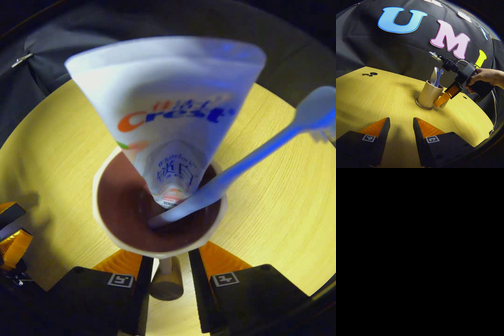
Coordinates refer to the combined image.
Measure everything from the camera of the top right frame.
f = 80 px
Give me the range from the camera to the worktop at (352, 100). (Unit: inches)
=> About 6.2 inches.
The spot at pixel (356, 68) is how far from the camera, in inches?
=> About 16.2 inches.
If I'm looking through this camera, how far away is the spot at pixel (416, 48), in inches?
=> About 18.2 inches.
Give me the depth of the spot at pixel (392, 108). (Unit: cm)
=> About 22.1 centimeters.
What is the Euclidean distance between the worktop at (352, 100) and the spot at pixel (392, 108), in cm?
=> About 14.0 centimeters.
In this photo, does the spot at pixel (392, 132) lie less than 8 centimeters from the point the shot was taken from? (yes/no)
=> No.
